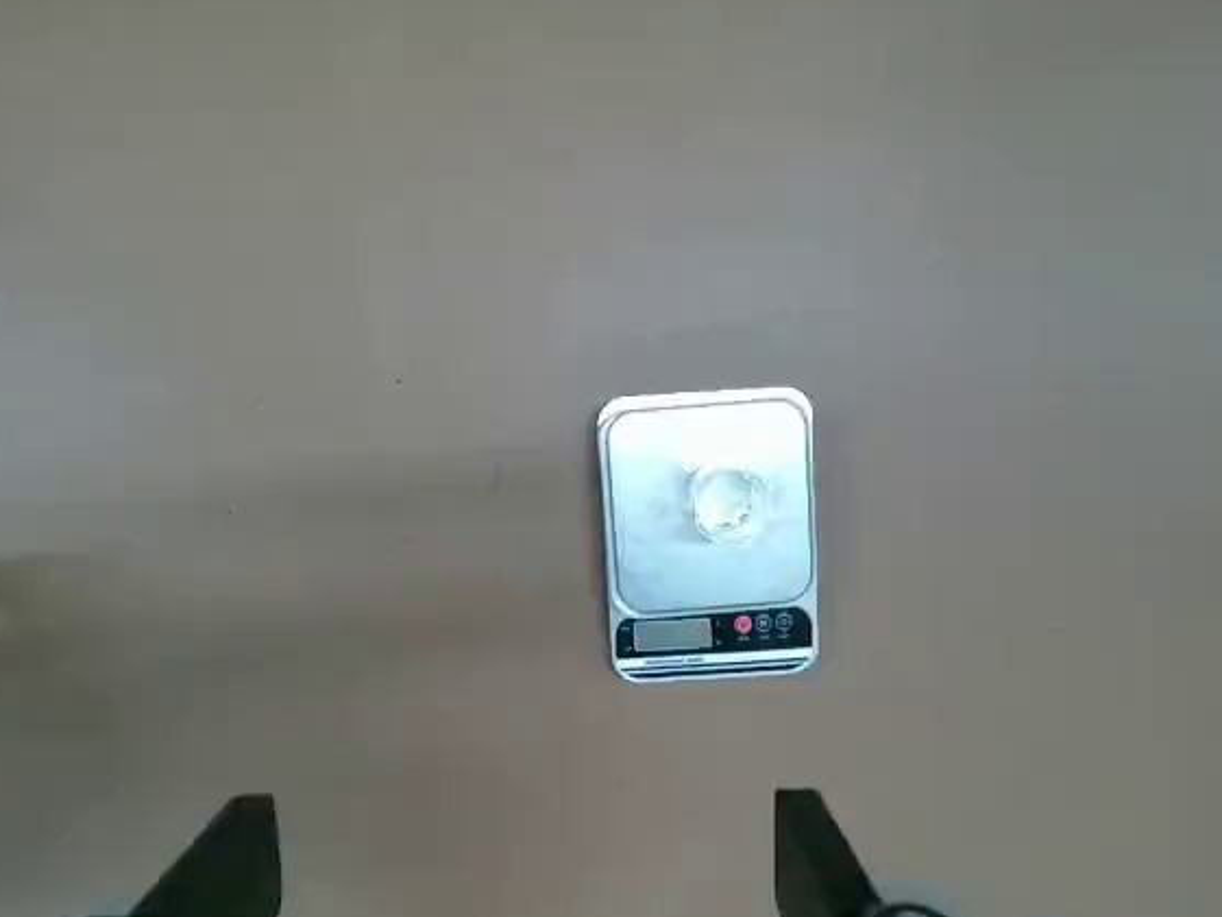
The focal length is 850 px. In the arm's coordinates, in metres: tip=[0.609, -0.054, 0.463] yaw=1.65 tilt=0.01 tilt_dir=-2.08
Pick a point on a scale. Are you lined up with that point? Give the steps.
Scale: pixel (704, 469)
Spot straight below the gripper: (573, 506)
Error right in the image ≈ 0.088 m
Error up in the image ≈ 0.028 m
Image right, in the arm's axes = (cos(yaw), sin(yaw)) = (cos(1.65), sin(1.65)) = (-0.079, 0.997)
Image up, in the arm's axes = (-sin(yaw), cos(yaw)) = (-0.997, -0.079)
Move = error right × image right + error up × image up = 0.088 × (-0.079, 0.997) + 0.028 × (-0.997, -0.079) = (-0.035, 0.086) m
New position = tip + move = (0.609, -0.054) + (-0.035, 0.086) = (0.574, 0.032) m
Length of the move = √((-0.035)² + 0.086²) = 0.093 m
Lined up (within 0.02 m)? 0.093 ≥ 0.02, so no
